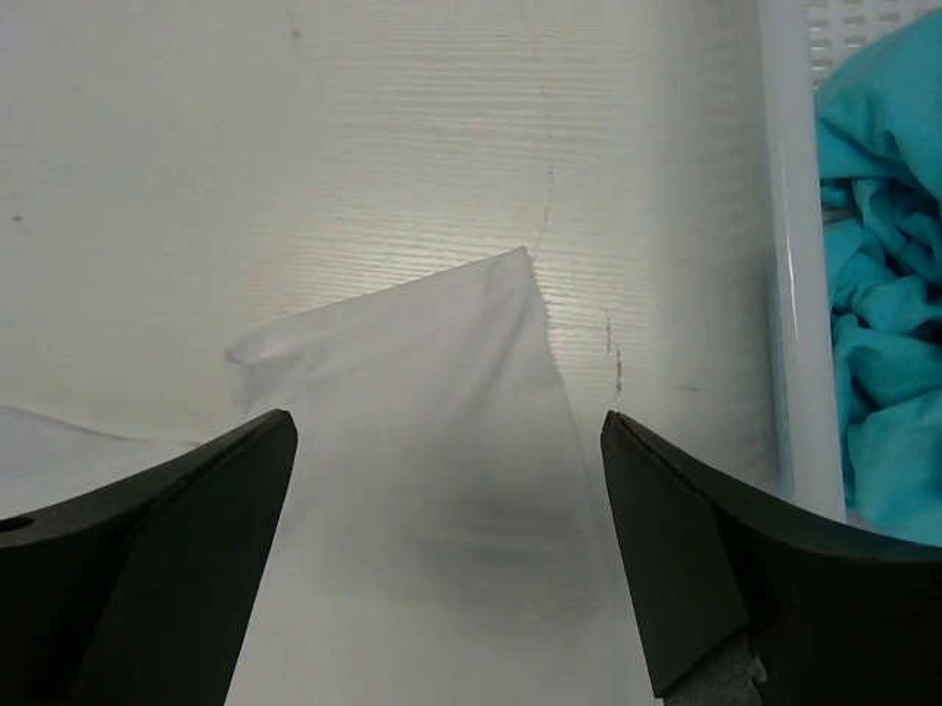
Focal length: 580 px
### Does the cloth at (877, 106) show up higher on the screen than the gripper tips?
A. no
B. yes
B.

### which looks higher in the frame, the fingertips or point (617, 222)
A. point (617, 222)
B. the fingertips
A.

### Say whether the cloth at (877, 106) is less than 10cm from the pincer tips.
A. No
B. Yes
A.

